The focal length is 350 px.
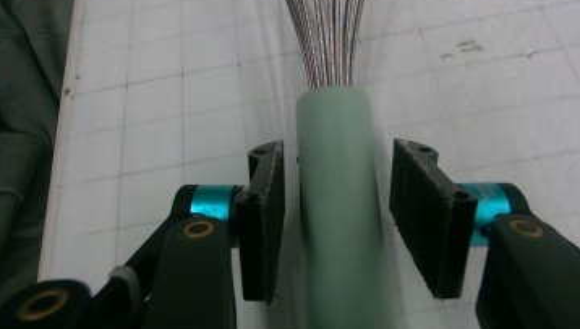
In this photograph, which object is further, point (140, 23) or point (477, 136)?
point (140, 23)

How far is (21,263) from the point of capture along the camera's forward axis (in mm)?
222

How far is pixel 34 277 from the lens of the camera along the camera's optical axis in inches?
8.57

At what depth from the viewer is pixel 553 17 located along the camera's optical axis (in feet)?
0.419

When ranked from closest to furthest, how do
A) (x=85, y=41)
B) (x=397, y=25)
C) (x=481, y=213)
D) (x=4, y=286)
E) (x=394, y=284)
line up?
1. (x=481, y=213)
2. (x=394, y=284)
3. (x=397, y=25)
4. (x=85, y=41)
5. (x=4, y=286)

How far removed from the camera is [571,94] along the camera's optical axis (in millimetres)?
116

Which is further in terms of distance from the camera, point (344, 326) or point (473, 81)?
point (473, 81)

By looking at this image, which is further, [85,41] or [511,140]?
[85,41]

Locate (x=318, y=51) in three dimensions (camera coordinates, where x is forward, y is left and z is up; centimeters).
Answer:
(9.8, -0.8, 3.2)

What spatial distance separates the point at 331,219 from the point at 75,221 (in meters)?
0.097

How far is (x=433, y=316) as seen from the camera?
0.327 feet

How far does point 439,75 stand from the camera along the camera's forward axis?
12.6cm

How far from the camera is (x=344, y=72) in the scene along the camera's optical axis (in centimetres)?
9.7

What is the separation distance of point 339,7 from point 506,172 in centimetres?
7.4

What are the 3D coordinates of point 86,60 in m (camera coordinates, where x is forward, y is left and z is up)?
(0.153, 0.087, 0.045)

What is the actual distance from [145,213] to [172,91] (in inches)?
1.92

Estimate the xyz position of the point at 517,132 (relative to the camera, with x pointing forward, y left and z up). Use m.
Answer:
(0.115, -0.077, 0.011)

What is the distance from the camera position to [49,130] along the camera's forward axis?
0.789ft

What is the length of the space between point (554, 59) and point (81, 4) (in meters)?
0.202

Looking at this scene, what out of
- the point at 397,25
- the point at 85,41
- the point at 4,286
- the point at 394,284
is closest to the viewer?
the point at 394,284

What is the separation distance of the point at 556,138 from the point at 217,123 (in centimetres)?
11.7

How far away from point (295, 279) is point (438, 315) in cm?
4.2

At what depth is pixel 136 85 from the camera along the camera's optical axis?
0.144 m
